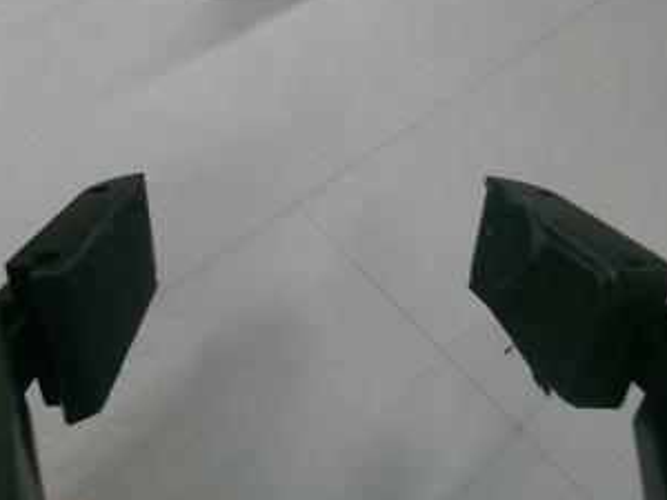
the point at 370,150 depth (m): 0.179
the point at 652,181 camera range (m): 0.180
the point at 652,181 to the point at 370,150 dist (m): 0.099
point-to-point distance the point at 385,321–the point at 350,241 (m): 0.029
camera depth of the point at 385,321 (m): 0.146
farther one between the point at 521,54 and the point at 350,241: point at 521,54
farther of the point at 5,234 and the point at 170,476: point at 5,234
